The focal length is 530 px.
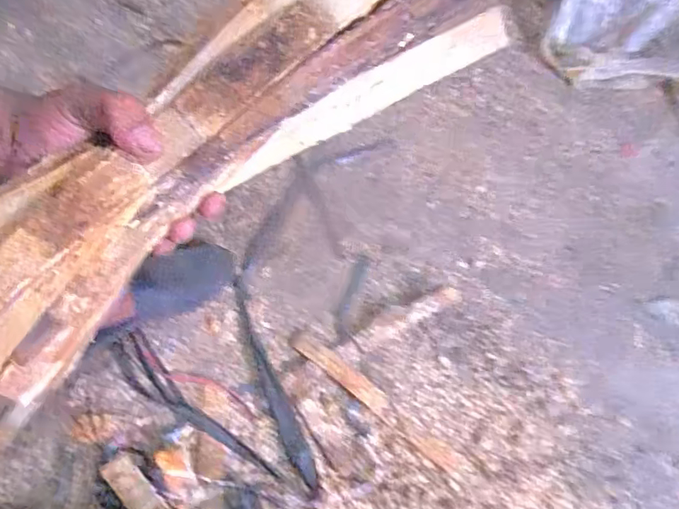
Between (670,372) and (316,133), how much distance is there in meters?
0.696

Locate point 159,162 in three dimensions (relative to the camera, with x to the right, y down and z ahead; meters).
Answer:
(-0.105, -0.054, 0.308)

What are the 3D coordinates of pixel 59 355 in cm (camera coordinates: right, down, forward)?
(-17.7, 6.4, 33.5)

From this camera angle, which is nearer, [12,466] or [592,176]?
[12,466]

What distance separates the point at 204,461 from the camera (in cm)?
70.3

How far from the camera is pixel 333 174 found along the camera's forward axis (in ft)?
3.043

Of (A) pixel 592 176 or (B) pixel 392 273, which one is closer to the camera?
(B) pixel 392 273

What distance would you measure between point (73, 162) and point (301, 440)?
0.528 metres

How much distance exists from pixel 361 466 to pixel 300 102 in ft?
1.782

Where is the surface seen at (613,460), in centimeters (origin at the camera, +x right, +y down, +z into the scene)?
(37.1, 27.9, 71.7)

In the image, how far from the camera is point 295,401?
75.0 centimetres

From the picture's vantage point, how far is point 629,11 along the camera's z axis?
3.327 feet

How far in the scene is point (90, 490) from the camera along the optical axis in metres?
0.676

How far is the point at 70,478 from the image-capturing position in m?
0.686

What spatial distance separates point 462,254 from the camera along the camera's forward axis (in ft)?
2.819

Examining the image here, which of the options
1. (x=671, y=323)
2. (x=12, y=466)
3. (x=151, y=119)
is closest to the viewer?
(x=151, y=119)

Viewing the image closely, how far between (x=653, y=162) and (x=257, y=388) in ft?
2.624

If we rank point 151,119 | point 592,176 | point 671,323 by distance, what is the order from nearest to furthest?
point 151,119, point 671,323, point 592,176

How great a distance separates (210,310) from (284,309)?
0.114m

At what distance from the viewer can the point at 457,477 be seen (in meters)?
0.704

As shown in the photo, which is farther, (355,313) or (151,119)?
(355,313)

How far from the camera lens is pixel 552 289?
0.834 m

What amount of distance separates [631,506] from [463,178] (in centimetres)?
54.2
